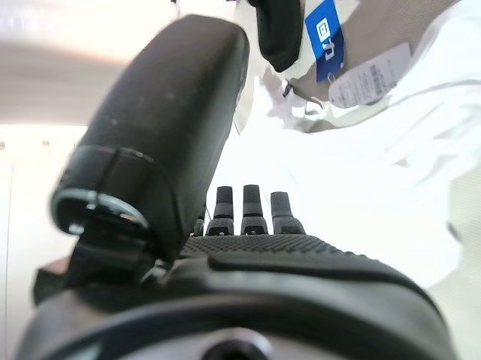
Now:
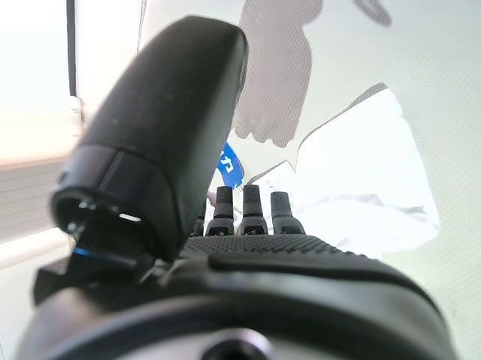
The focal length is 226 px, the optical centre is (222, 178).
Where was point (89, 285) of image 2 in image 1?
on the gripper
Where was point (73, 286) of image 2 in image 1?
on the gripper
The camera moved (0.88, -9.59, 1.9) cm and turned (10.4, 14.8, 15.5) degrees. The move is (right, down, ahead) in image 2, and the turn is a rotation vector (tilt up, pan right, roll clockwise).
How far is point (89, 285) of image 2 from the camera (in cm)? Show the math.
In image 1: it moves with the camera, so can't triangulate
Depth: about 5.5 cm
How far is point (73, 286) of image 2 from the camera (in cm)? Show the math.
In image 1: it moves with the camera, so can't triangulate
Depth: about 5.5 cm
